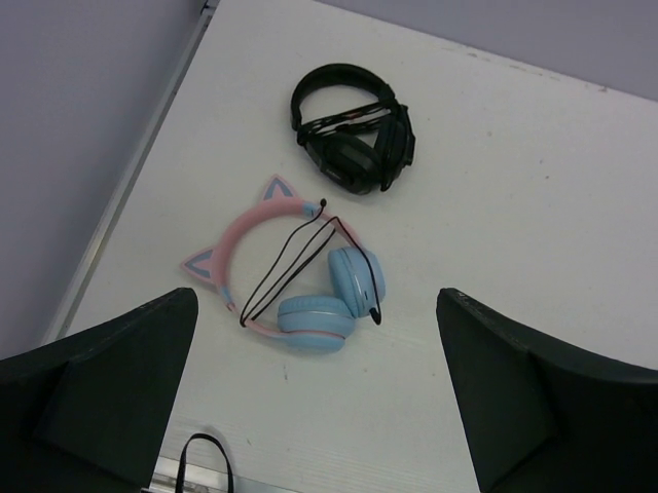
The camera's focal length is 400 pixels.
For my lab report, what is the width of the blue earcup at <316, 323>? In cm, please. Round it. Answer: 6
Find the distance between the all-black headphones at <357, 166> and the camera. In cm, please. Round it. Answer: 50
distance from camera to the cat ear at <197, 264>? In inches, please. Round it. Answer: 19
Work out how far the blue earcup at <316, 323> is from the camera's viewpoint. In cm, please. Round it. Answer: 43
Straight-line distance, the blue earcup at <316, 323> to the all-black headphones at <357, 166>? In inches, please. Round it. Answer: 8
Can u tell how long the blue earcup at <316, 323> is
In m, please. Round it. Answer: 0.09
